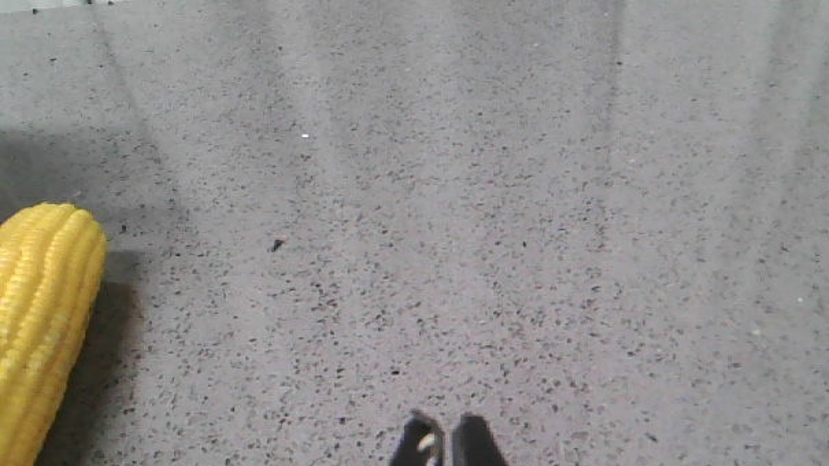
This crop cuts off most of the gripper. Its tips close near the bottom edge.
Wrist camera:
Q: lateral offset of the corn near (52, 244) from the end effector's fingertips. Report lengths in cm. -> 14.7 cm left
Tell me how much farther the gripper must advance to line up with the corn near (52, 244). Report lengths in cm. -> 14.8 cm
